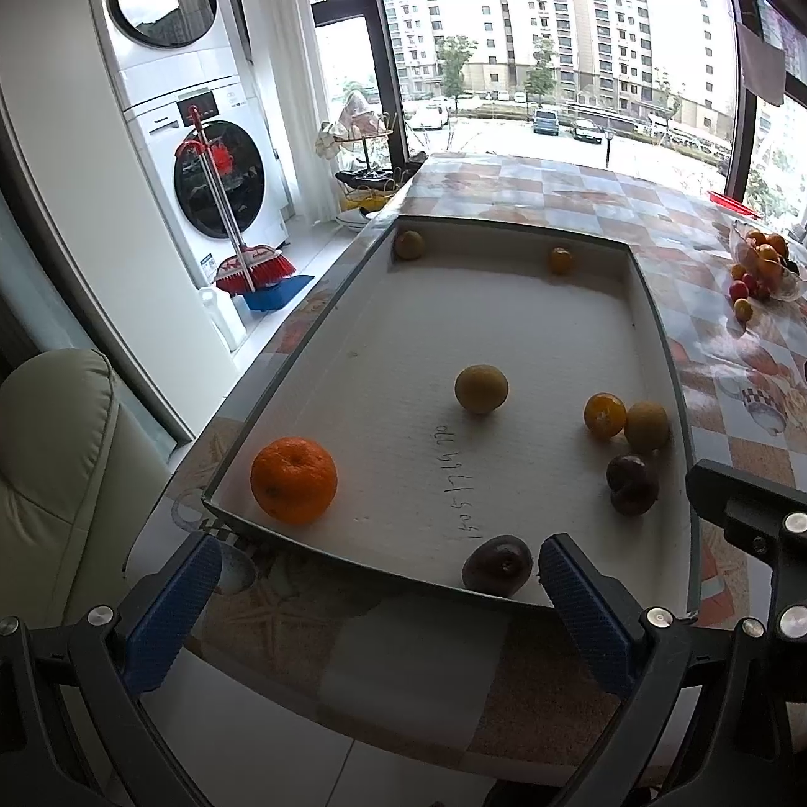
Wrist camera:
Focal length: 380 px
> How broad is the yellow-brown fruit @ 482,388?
About 1.1 inches
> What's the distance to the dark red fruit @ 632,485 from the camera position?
About 5.5 inches
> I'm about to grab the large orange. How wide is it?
About 1.5 inches
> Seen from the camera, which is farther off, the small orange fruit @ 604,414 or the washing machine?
The washing machine
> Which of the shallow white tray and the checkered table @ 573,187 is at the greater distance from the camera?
The checkered table
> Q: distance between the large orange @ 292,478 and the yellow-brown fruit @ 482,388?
About 3.9 inches
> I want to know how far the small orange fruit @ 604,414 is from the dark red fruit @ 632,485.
About 1.6 inches
